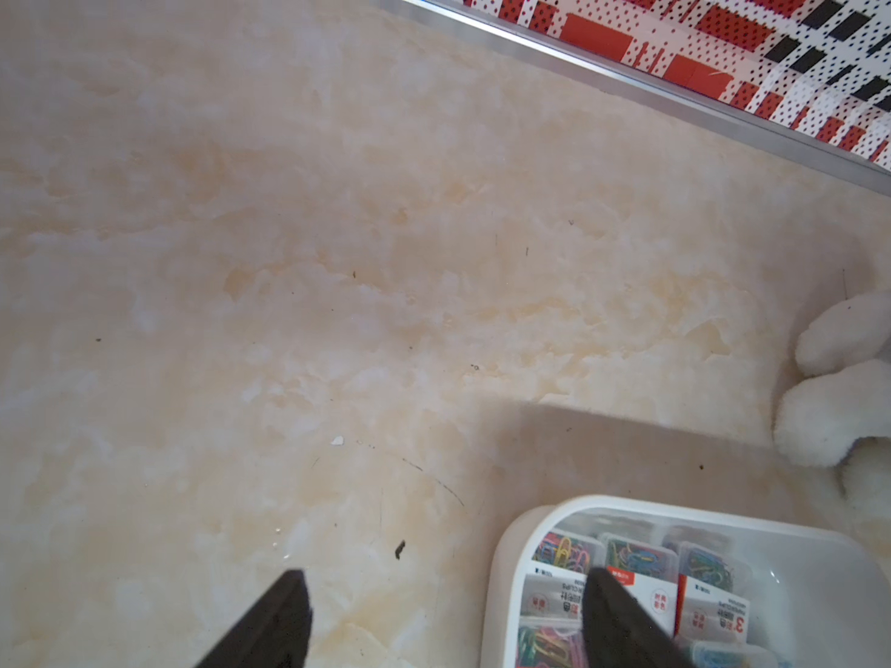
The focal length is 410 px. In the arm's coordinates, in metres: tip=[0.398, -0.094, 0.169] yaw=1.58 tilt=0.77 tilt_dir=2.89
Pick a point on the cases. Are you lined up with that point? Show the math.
Cases: at (553, 604)
Spot straight below the gripper: (377, 524)
Offset right in the picture ≈ 0.096 m
Offset up in the picture ≈ -0.040 m
Picture right, in the arm's axes = (cos(yaw), sin(yaw)) = (cos(1.58), sin(1.58)) = (-0.009, 1.000)
Picture up, in the arm's axes = (-sin(yaw), cos(yaw)) = (-1.000, -0.009)
Move = offset right * picture right + offset up * picture up = 0.096 * (-0.009, 1.000) + (-0.040) * (-1.000, -0.009) = (0.039, 0.096) m
Target = tip + move = (0.398, -0.094) + (0.039, 0.096) = (0.437, 0.002) m
Length of the move = sqrt(0.039^2 + 0.096^2) = 0.104 m
Lined up (within 0.02 m)? 0.104 >= 0.02, so no
